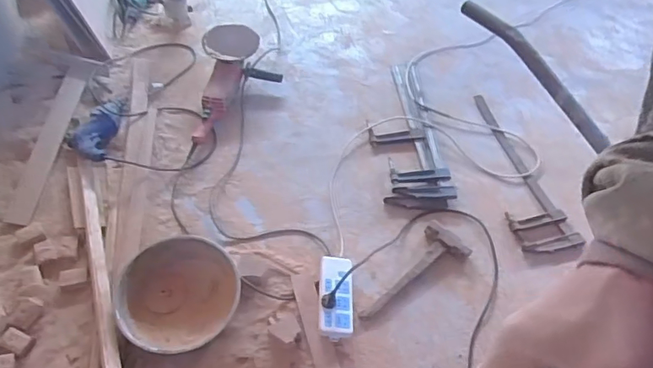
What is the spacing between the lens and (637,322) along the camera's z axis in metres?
0.260

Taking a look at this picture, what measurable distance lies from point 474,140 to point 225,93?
75.5cm

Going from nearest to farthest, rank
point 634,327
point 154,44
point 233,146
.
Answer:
point 634,327 < point 233,146 < point 154,44

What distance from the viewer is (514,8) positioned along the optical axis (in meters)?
1.951

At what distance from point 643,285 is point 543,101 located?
1498mm

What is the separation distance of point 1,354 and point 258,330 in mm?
535

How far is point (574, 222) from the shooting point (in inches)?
54.11

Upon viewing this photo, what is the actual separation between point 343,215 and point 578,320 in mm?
1106

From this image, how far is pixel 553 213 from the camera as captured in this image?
1.402 meters

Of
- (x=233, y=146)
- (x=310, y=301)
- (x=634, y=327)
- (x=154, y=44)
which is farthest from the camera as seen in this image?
(x=154, y=44)

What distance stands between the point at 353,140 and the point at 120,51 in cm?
80.5

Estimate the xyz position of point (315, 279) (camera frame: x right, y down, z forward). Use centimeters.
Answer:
(-2.6, 23.5, 125.8)

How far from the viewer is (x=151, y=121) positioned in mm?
1487

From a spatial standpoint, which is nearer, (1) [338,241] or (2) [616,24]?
(1) [338,241]

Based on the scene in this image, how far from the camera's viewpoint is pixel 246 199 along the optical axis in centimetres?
139.0

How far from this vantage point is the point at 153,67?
162.6cm

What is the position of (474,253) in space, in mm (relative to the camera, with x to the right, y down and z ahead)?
(383, 180, 1325)

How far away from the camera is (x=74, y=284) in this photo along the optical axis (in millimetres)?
1184

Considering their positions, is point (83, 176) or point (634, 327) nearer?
point (634, 327)

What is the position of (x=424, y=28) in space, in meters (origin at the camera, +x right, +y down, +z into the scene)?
(0.351, -0.555, 1.830)

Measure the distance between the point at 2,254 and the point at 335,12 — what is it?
130.8 cm

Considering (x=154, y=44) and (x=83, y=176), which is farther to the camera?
(x=154, y=44)

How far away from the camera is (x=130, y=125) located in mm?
1456
